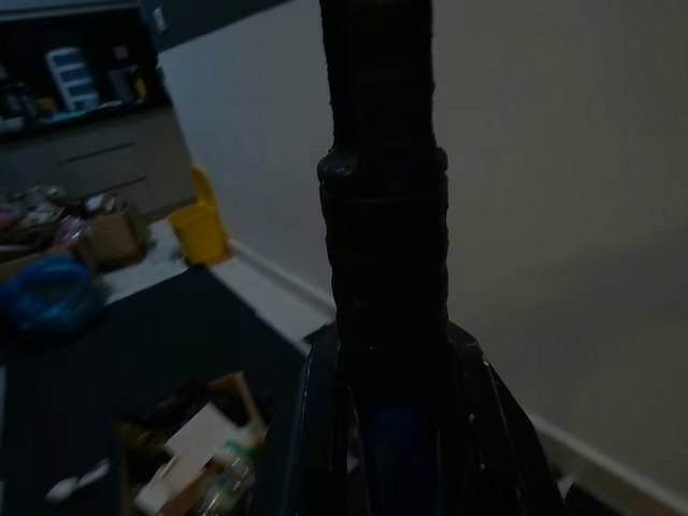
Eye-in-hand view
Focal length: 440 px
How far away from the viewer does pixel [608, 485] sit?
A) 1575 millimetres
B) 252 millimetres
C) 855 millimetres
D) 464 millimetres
C) 855 millimetres

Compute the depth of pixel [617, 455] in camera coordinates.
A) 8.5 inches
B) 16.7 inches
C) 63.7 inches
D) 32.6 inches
D) 32.6 inches

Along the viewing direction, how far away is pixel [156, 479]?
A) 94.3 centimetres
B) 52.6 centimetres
A) 94.3 centimetres

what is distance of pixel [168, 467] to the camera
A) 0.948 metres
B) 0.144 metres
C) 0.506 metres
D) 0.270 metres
A) 0.948 metres

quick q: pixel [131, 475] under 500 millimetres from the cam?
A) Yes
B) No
B) No

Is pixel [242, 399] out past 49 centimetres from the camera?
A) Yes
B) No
A) Yes

